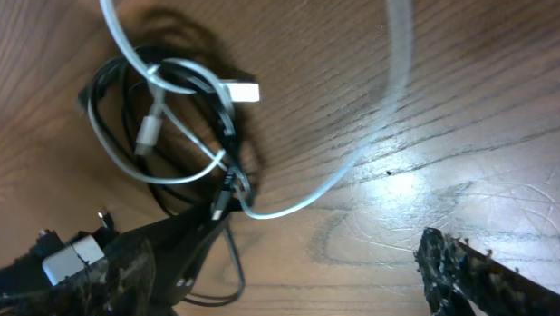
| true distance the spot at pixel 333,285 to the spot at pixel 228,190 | 4.6 inches |
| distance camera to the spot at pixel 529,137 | 5.3 inches |
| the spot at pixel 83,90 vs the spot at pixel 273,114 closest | the spot at pixel 273,114 |
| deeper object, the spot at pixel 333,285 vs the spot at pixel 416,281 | the spot at pixel 333,285 |
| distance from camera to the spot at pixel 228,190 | 8.5 inches |
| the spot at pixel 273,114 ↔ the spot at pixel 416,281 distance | 5.9 inches |
